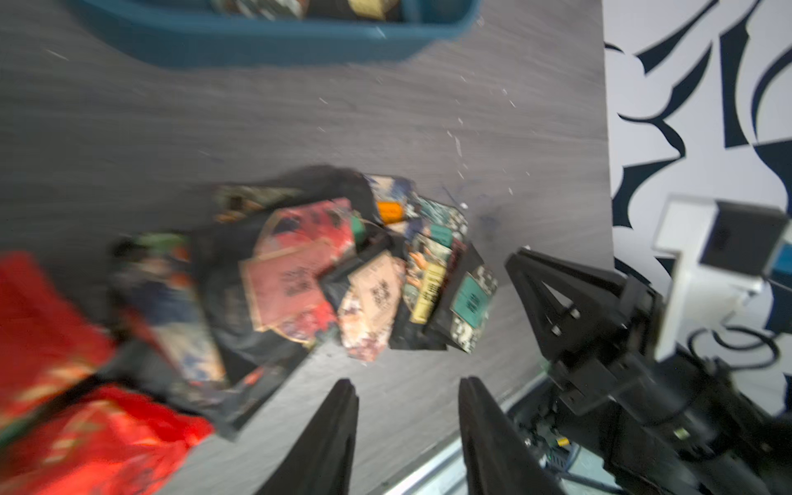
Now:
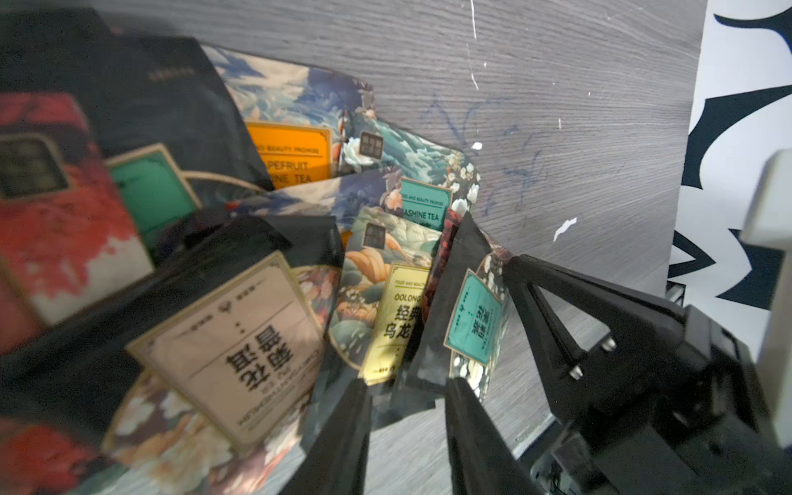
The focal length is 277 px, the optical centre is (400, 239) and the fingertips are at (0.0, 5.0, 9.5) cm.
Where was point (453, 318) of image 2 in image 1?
[456, 297]
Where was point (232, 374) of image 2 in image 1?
[371, 296]
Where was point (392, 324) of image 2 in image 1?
[426, 292]
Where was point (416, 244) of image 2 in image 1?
[437, 253]
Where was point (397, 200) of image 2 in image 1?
[428, 232]
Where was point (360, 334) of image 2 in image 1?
[414, 292]
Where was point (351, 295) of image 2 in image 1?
[411, 273]
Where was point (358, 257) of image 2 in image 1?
[414, 255]
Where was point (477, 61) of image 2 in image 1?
[462, 165]
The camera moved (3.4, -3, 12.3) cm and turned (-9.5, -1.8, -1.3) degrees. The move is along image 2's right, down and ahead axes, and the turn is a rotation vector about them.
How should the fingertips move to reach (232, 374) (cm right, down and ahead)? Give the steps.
Match in image 1: (371, 296)
Lens distortion: small
Without the rotation = (371, 296) rotated by (9.5, 1.8, 1.3) degrees = (380, 249)
Shift in x = 380 − 232 = 148 px
Pixels from centre = 380 − 400 = -20 px
Depth = (focal length × move right − pixels from centre × move ahead) / shift = (277 × 3.4 − (-20) × 12.3) / 148 = (941.8 − (-246)) / 148 = 1187.8 / 148 = 8.0 cm
Right of the camera ≈ -4.9 cm
Down from the camera ≈ 3.7 cm
From the fingertips = (right, down, depth) − fingertips = (-4.9, 3.7, 8.0) − (0.0, 5.0, 9.5) = (-4.9, -1.3, -1.5) cm
Would the fingertips close on that exact spot? no
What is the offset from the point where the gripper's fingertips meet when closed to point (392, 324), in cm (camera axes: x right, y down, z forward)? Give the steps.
Match in image 1: (426, 292)
Lens distortion: small
Without the rotation = (426, 292) rotated by (9.5, 1.8, 1.3) degrees = (434, 246)
Shift in y = 246 − 324 = -78 px
Pixels from centre = 246 − 239 = 7 px
Depth = (focal length × move down − pixels from centre × move ahead) / shift = (277 × (-3) − 7 × 12.3) / (-78) = (-831 − 86.1) / (-78) = -917.1 / (-78) = 11.8 cm
Right of the camera ≈ -0.4 cm
Down from the camera ≈ 3.4 cm
From the fingertips = (right, down, depth) − fingertips = (-0.4, 3.4, 11.8) − (0.0, 5.0, 9.5) = (-0.4, -1.6, 2.3) cm
Would the fingertips close on that exact spot? no
